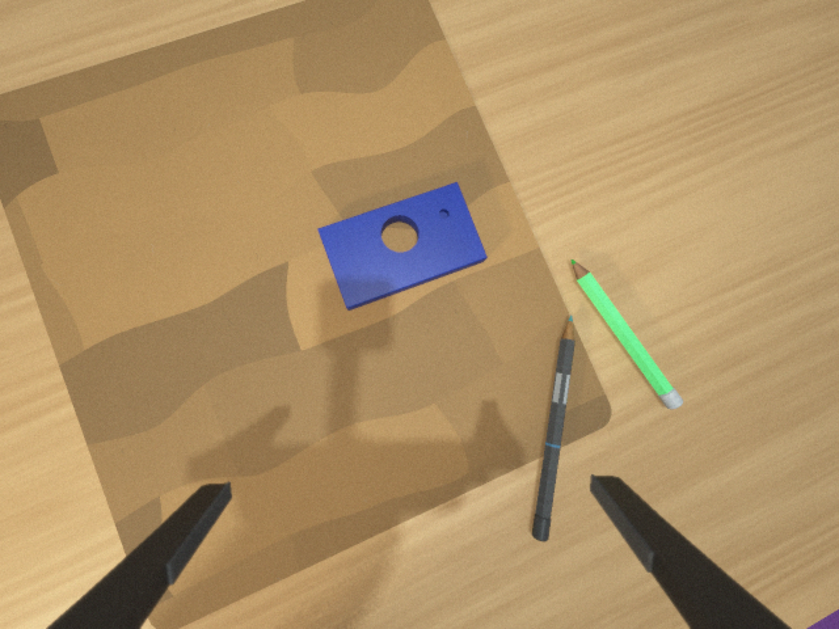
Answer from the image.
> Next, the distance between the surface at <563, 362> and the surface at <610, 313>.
0.043 meters
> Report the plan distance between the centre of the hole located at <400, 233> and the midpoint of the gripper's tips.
0.112 meters
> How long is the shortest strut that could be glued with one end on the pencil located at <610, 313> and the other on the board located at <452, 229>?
0.056 meters
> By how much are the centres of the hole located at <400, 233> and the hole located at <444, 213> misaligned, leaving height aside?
0.030 meters
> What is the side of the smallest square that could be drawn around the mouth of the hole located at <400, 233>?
0.023 meters
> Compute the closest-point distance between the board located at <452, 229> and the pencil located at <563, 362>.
0.064 meters
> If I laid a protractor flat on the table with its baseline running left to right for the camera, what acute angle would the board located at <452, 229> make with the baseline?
21 deg
